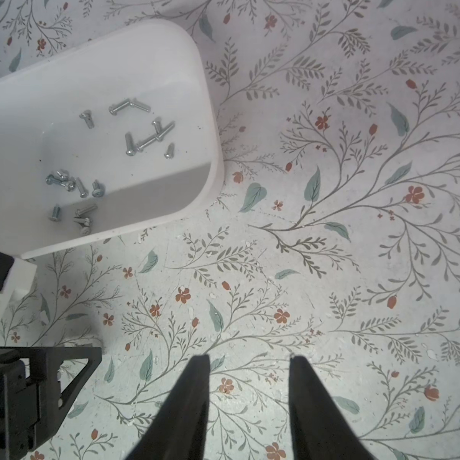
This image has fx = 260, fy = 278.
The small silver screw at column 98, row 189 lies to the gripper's left.
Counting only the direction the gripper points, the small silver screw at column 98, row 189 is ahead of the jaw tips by 21 centimetres.
